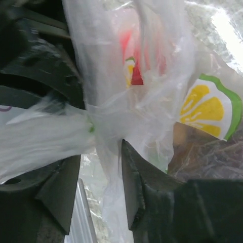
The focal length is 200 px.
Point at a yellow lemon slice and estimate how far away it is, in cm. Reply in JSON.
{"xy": [207, 109], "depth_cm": 19.9}
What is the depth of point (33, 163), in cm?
10.1
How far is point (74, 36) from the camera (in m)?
0.119
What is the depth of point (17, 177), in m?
0.080
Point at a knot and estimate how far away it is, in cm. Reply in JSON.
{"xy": [99, 121], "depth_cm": 13.7}
